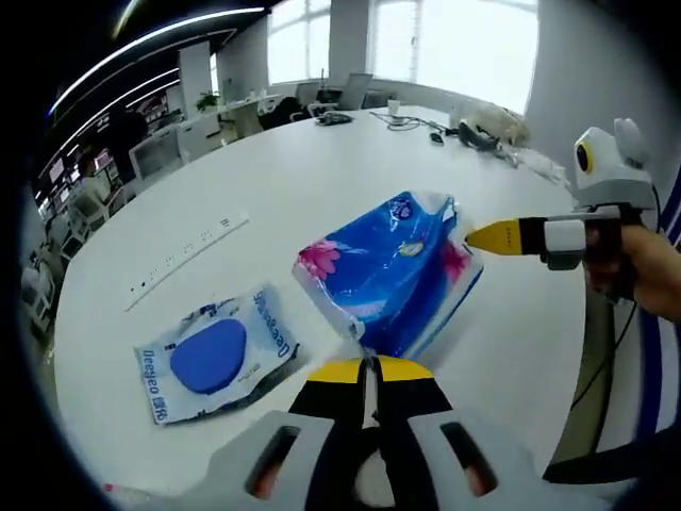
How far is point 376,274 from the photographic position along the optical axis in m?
0.16

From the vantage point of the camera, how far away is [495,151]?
0.70 m

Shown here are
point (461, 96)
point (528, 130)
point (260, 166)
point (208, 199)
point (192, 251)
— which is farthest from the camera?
point (461, 96)

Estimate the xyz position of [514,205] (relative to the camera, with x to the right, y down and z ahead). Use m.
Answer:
(0.362, -0.135, 0.439)

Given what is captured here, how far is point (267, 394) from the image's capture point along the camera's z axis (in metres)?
0.18

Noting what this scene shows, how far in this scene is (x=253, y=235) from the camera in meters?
0.33

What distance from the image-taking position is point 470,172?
21.12 inches

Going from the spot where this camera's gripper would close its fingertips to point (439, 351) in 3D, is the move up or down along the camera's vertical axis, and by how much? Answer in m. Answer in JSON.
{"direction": "down", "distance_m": 0.045}

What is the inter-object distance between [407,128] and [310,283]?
89.6 centimetres

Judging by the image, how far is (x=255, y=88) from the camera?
311.7cm

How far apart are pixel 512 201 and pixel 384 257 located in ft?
1.56

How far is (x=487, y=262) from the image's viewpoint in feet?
1.02

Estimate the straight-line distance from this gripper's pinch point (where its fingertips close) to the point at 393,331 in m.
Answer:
0.03

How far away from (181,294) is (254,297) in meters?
0.14

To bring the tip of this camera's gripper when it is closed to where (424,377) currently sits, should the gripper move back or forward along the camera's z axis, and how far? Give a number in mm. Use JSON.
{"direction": "back", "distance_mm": 41}

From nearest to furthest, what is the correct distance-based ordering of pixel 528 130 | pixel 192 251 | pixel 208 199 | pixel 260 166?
pixel 192 251 → pixel 208 199 → pixel 260 166 → pixel 528 130

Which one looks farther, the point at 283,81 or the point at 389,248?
the point at 283,81

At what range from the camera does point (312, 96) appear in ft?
6.44

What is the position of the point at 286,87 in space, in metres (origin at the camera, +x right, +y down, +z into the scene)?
(-1.245, -2.845, 2.695)

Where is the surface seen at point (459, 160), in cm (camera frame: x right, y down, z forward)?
(29.3, -31.2, 59.3)

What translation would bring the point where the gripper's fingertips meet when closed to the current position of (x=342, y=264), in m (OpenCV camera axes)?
(-0.012, -0.049, 0.033)

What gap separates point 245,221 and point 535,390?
0.50 meters

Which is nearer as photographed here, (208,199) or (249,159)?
(208,199)

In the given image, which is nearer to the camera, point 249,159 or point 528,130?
point 249,159

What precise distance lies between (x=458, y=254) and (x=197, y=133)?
3.09 metres

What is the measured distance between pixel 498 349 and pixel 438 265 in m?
0.15

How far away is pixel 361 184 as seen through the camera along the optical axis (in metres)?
0.44
